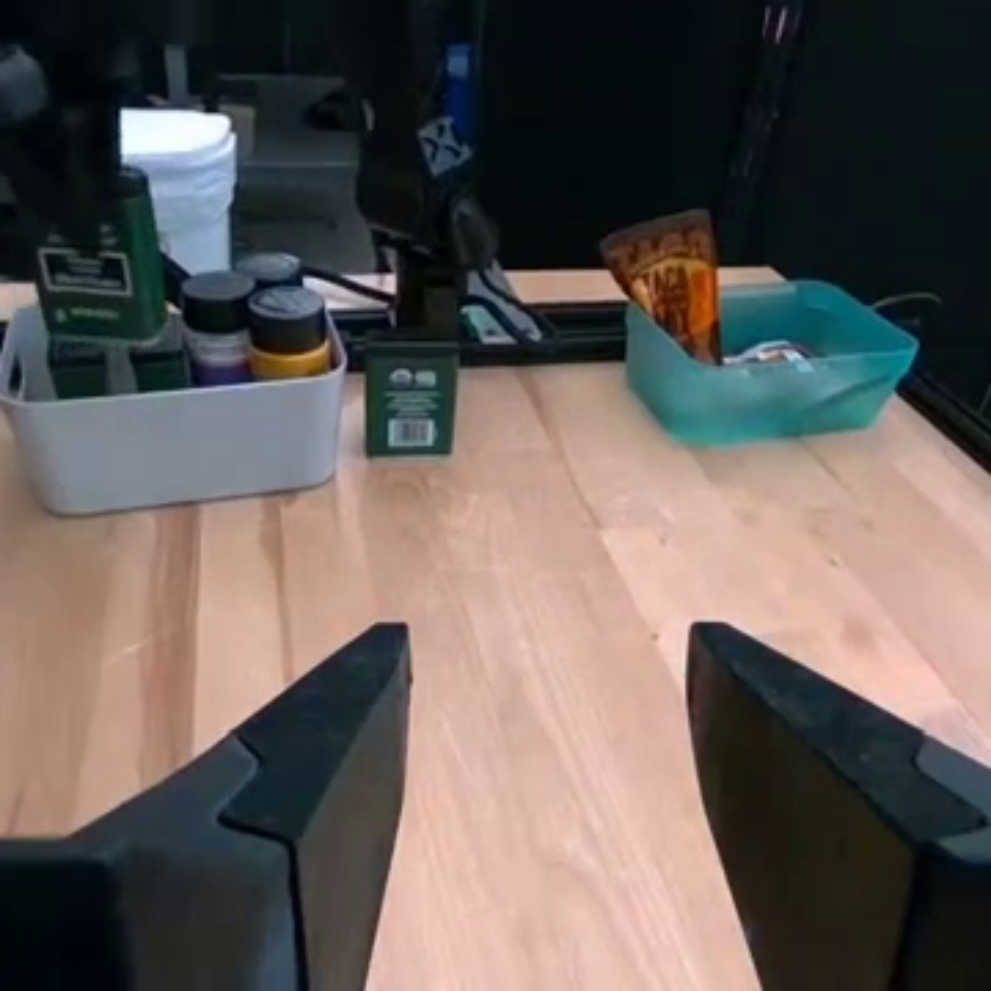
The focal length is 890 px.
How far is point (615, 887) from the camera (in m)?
0.35
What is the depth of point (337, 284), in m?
0.80
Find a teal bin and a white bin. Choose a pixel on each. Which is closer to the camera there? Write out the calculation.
Teal bin: pixel (717, 403), depth ≈ 61.5 cm
White bin: pixel (147, 450), depth ≈ 50.2 cm
Depths: 50.2 < 61.5
Closer to the camera: white bin
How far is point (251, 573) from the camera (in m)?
0.49
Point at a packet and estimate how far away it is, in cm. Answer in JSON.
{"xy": [662, 257], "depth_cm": 63.5}
